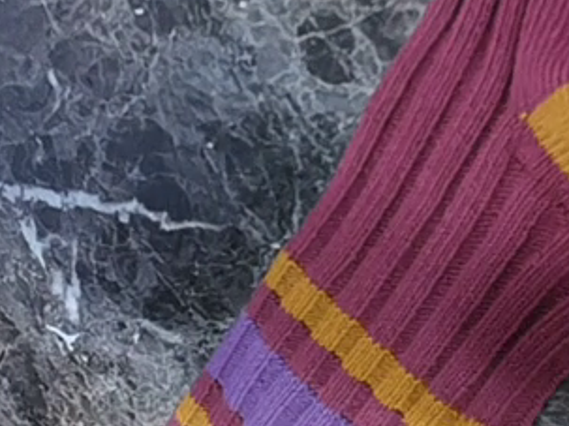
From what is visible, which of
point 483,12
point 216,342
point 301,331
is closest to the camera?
point 483,12

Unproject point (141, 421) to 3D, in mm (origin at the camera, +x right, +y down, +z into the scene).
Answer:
(-45, 65, 191)

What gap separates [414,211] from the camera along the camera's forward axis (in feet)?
0.430

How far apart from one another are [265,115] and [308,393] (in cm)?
6.8

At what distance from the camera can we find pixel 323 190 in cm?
15.0

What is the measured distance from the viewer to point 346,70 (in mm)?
146

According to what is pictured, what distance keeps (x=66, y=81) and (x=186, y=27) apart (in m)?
0.056

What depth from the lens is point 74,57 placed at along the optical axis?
202 millimetres

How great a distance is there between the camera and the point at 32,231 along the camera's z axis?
0.712 feet

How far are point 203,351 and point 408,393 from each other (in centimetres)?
6.3

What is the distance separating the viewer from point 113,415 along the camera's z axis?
0.649 feet

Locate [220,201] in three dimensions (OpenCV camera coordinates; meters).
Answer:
(-0.017, -0.003, 0.168)

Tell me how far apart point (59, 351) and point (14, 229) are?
48 millimetres

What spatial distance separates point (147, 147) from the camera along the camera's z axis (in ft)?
0.600

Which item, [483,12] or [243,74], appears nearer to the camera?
[483,12]

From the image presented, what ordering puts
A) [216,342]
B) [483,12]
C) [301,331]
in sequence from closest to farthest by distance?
[483,12], [301,331], [216,342]

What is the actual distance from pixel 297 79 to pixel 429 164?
0.043 meters

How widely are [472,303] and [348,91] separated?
0.056m

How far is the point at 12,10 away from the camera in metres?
0.224

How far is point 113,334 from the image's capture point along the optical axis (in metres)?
0.195

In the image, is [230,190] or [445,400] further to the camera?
[230,190]

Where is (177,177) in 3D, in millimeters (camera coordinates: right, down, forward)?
(-30, -10, 176)
